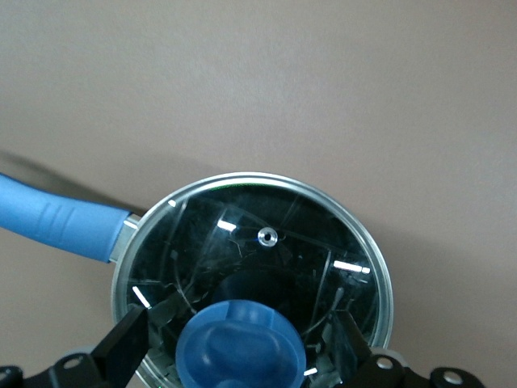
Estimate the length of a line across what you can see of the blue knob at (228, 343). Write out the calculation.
Real size ≈ 5.8 cm
Opposite edges: (177, 343), (302, 343)
Apparent size = 302 - 177 = 125 px
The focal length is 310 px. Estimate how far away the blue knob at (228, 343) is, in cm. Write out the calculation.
Distance = focal length * real size / apparent size = 310 * 5.8 / 125 = 14.4 cm
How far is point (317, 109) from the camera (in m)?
0.259
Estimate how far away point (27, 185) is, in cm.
19.3
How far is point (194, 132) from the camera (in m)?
0.267
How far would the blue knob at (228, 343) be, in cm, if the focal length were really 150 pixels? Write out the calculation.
Distance = focal length * real size / apparent size = 150 * 5.8 / 125 = 7.0 cm
